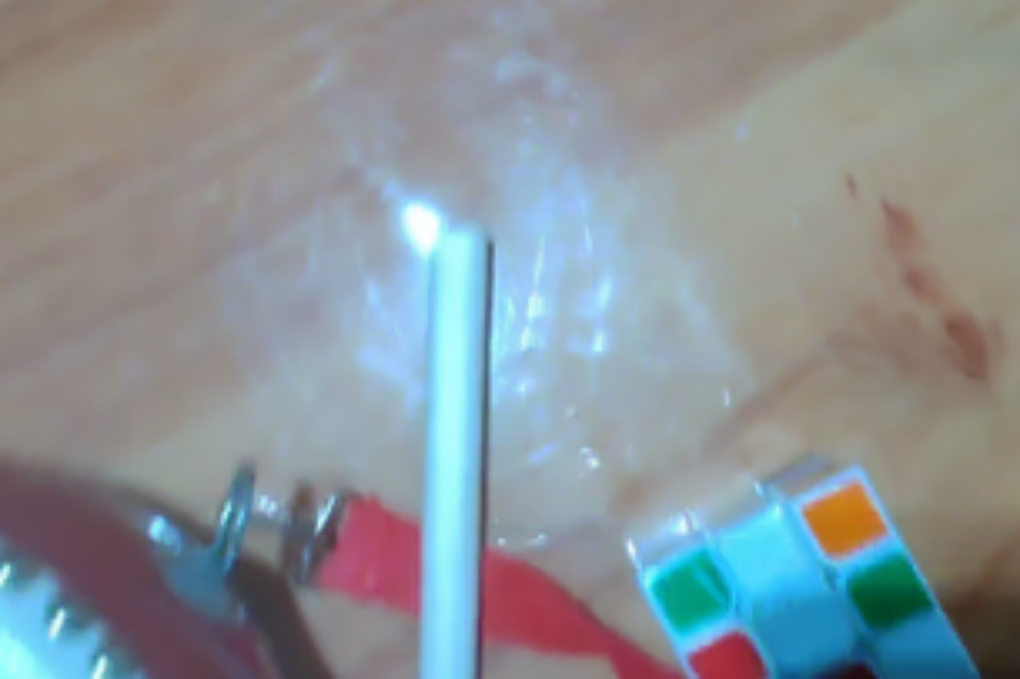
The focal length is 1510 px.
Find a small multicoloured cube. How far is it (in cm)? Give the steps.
Position in the image: (814, 637)
Edge pixels: (694, 676), (908, 558)
Apparent size = sqrt((908 - 694)**2 + (676 - 558)**2) = 244 px
Real size ~ 5.3 cm
Distance = focal length * real size / apparent size = 1510 * 5.3 / 244 = 32.8 cm
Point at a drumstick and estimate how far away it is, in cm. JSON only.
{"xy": [449, 670], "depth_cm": 39.4}
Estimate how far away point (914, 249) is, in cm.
38.2
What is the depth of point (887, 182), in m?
0.381
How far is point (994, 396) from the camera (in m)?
0.382
